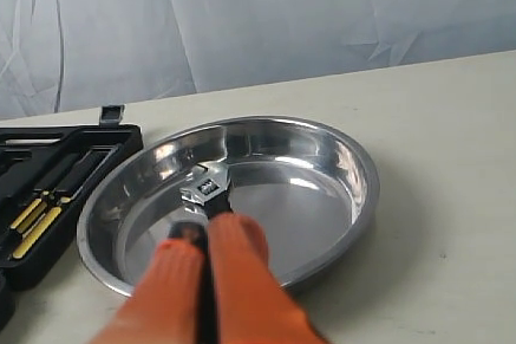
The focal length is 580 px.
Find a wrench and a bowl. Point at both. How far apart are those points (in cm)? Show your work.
Wrench: pixel (209, 186), depth ~ 53.3 cm
Bowl: pixel (312, 185), depth ~ 51.0 cm
Difference in the image plane ~ 9.0 cm
Depth difference = 53.3 - 51.0 = 2.3 cm
Distance = sqrt(difference in the image plane**2 + depth difference**2) = sqrt(9.0**2 + 2.3**2) = 9.3 cm
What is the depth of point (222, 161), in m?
0.56
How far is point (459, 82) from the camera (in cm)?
61.0
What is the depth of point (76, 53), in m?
0.81
